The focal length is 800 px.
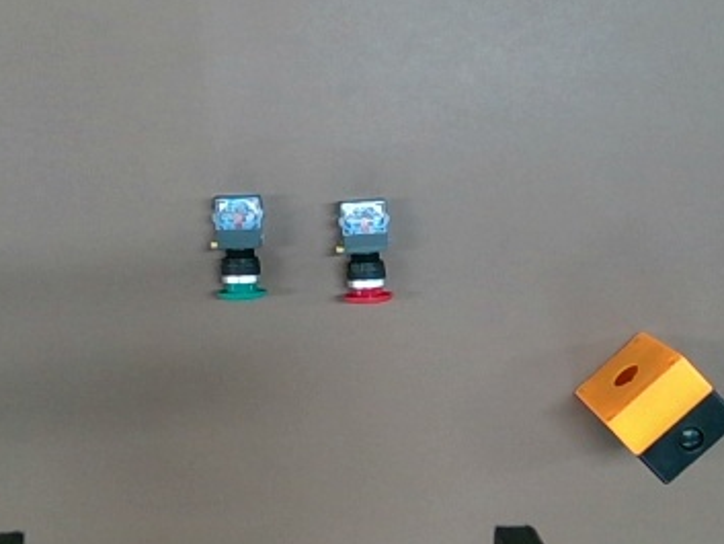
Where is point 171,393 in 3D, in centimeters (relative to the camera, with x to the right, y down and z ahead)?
(-15.3, 9.7, 62.9)

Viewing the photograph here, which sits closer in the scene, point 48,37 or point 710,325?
point 48,37

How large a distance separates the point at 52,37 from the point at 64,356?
0.25 metres

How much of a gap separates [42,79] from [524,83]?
1.194ft

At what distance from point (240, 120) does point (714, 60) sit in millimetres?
359

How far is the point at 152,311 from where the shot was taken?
2.025 ft

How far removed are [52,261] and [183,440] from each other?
0.18 m

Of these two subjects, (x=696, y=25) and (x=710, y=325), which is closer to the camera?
(x=696, y=25)

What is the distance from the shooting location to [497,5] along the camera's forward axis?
23.24 inches

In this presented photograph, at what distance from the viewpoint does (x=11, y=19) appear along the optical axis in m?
0.57

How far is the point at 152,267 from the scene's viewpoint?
611mm

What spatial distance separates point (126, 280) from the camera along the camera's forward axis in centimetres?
61.2

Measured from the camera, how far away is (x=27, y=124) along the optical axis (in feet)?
1.93

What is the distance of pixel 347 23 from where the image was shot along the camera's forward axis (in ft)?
1.93

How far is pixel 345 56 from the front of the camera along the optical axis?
0.59 metres

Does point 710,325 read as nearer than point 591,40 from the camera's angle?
No

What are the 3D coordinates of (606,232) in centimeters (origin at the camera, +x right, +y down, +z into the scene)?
(18.8, -3.1, 62.5)

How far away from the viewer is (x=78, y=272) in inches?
23.97

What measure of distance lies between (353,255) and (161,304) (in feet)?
0.52

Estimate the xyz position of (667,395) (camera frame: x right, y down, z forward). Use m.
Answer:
(0.212, 0.086, 0.568)

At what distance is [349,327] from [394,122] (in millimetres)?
163
